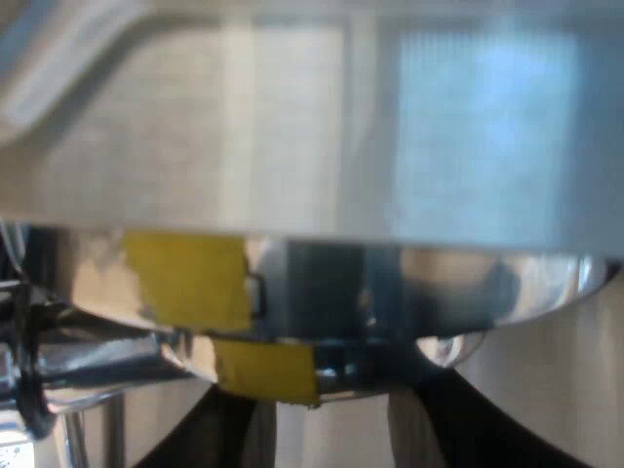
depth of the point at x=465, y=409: 79 millimeters
